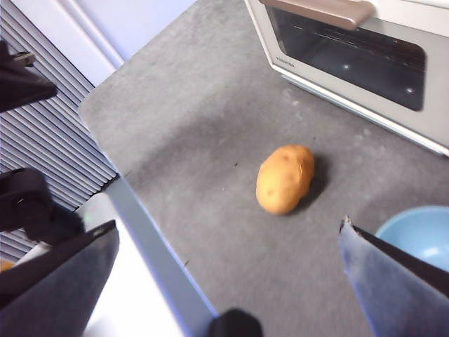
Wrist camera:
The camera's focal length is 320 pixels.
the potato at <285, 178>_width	66 mm
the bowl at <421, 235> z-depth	317 mm
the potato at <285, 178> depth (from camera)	379 mm
